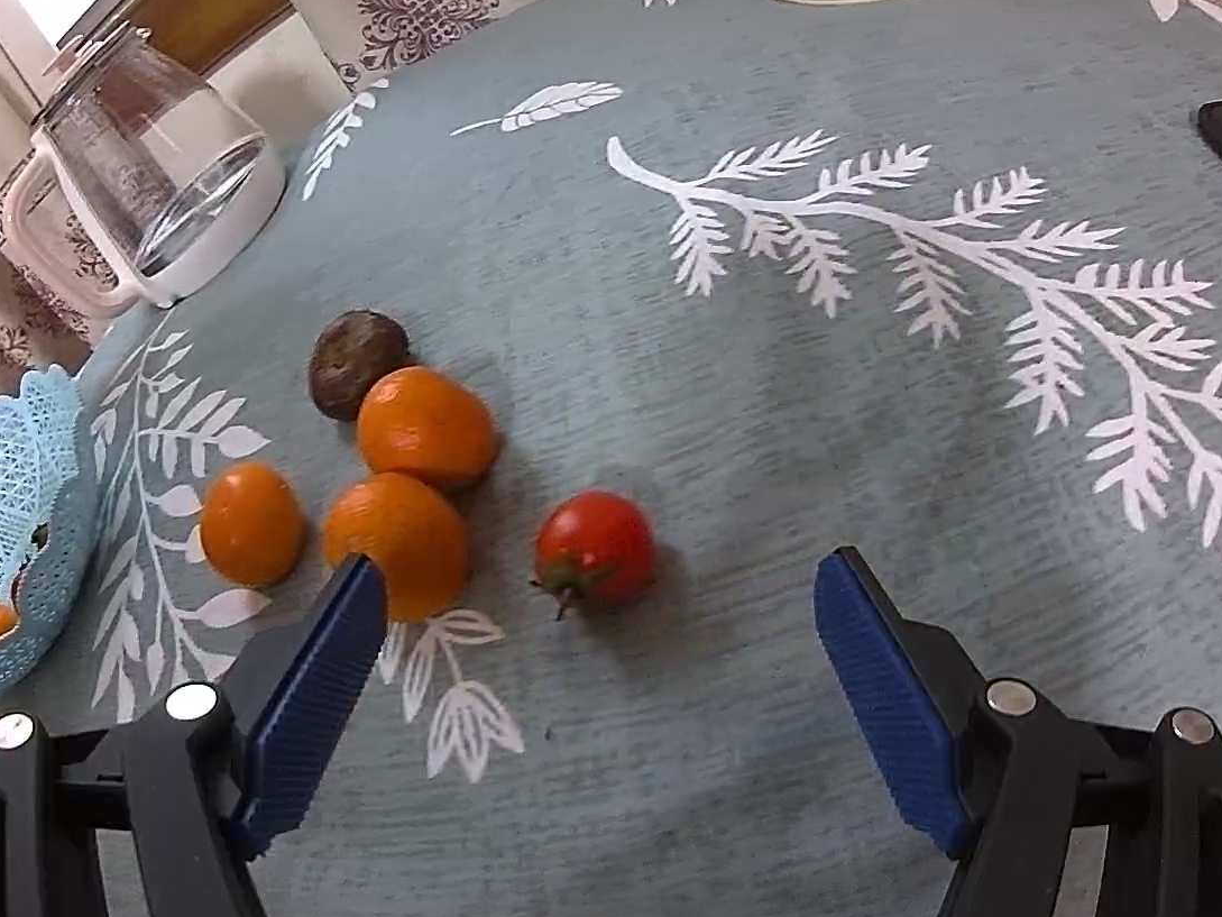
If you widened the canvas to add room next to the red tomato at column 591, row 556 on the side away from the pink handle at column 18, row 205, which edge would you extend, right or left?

Right.

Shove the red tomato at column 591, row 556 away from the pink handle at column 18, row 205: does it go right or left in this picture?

Right.

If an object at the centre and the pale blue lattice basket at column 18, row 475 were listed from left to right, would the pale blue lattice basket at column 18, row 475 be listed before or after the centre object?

Before.

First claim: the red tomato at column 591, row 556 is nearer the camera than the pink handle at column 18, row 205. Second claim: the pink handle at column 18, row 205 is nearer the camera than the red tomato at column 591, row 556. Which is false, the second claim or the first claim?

The second claim.

